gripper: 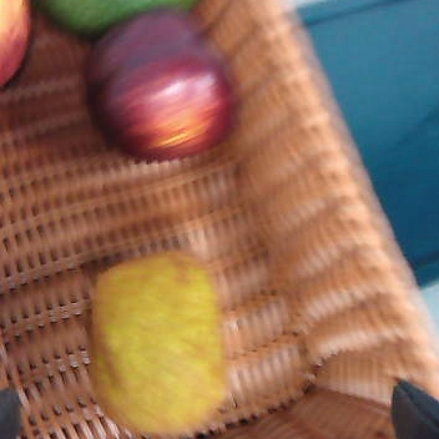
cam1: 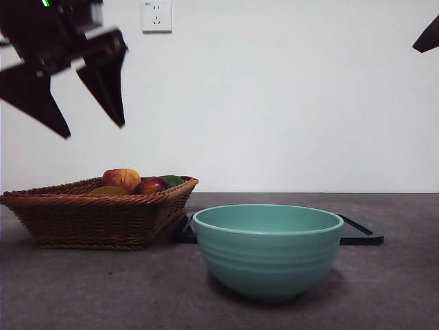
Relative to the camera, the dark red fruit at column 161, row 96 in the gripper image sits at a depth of 8.9 in.
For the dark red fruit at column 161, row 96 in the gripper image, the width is 2.3 in.
